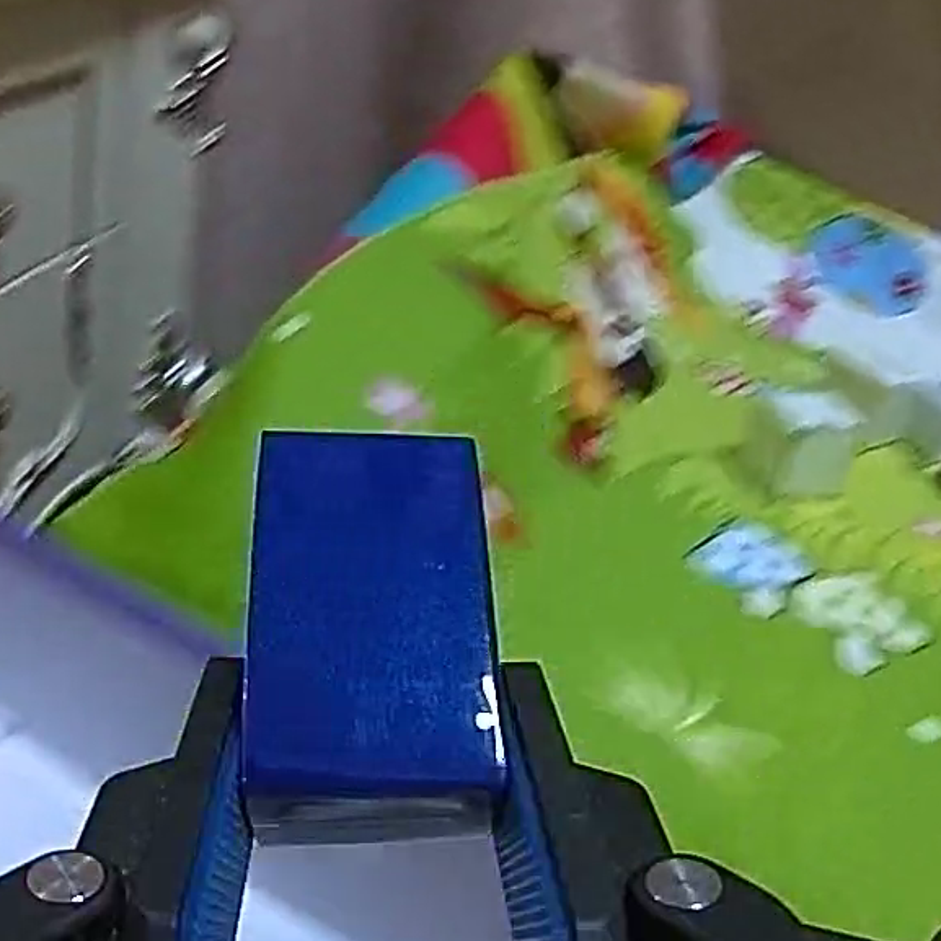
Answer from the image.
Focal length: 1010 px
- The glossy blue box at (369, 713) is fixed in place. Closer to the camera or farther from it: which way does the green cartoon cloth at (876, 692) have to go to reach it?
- closer
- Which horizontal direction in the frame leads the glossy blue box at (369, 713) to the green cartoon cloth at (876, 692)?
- right
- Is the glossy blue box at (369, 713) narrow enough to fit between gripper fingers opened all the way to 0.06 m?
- yes
